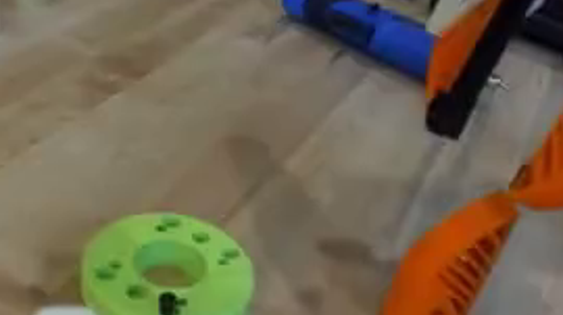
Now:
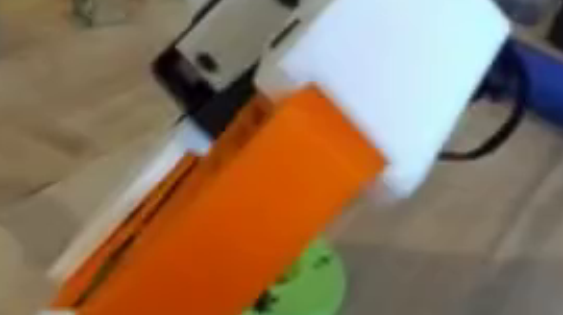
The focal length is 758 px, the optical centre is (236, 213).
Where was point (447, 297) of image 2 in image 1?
[355, 276]
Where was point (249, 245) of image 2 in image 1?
moved
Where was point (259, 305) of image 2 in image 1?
[166, 310]
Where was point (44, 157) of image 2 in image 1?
out of view
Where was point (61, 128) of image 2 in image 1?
out of view
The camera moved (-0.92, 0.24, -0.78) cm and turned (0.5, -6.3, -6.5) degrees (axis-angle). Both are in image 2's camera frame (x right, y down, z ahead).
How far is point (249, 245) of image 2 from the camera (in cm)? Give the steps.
Same point in image 1: it moved, so can't triangulate
Depth by eye ≈ 11.0 cm
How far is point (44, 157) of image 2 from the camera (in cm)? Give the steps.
Same point in image 1: out of view, so can't triangulate
Depth by eye ≈ 45.7 cm
